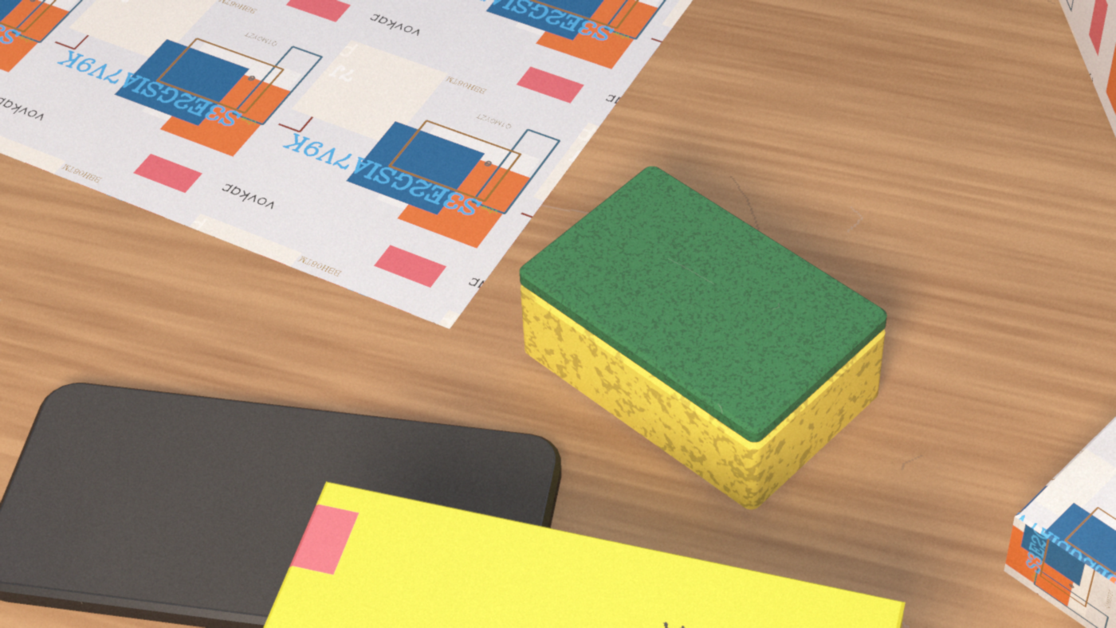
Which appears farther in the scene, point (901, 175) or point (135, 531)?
point (901, 175)

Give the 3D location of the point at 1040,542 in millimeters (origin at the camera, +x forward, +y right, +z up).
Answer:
(578, 123, -58)

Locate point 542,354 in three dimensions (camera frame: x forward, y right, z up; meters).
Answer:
(0.644, -0.004, -0.011)

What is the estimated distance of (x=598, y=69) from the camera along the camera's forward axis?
731mm

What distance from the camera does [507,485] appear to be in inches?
24.10

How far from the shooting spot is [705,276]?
2.041 ft

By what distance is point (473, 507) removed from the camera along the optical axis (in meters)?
0.608

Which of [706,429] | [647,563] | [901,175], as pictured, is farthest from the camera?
[901,175]

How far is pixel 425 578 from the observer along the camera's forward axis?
0.514m

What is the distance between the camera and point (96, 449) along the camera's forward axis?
0.625 m

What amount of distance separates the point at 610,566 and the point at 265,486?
13.6cm

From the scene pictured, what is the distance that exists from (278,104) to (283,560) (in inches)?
7.25

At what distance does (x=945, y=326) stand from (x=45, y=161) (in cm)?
28.3

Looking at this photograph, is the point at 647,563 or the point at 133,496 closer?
the point at 647,563

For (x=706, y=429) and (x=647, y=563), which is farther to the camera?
(x=706, y=429)

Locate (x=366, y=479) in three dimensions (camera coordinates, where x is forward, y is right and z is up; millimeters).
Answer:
(615, -52, -45)

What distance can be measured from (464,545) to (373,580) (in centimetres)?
2.2

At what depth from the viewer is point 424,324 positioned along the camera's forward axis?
0.662m

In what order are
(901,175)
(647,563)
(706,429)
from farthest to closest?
(901,175), (706,429), (647,563)

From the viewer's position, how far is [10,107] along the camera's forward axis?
729mm

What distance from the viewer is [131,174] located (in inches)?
27.83

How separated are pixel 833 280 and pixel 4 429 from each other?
0.237 metres
